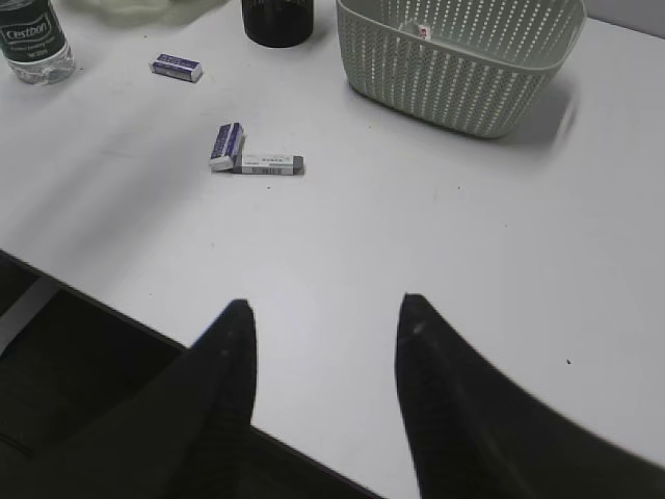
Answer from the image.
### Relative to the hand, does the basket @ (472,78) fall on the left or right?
right

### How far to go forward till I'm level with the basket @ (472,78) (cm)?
32.9

